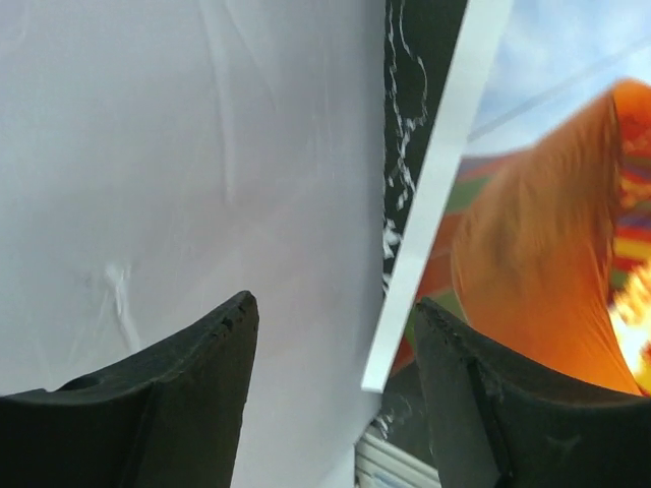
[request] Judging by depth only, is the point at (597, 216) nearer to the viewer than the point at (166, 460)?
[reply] No
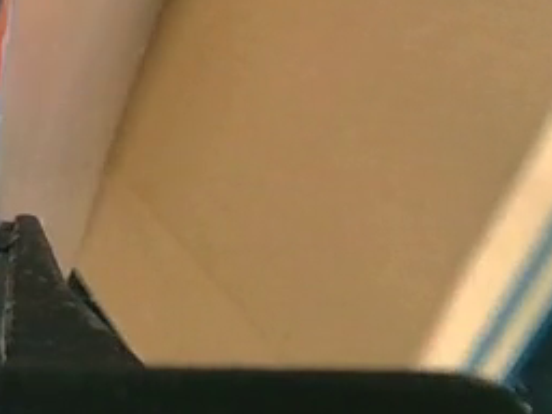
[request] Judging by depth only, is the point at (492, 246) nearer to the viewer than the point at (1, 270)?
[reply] No
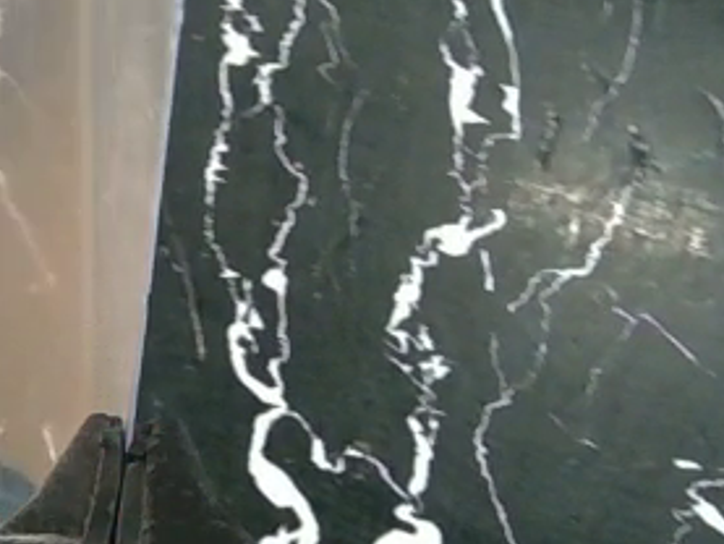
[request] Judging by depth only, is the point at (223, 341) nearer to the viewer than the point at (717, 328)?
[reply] No
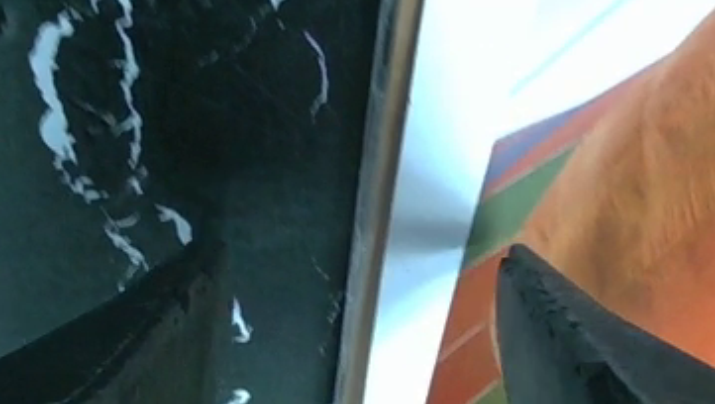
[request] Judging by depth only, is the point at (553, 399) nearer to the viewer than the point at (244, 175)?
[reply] Yes
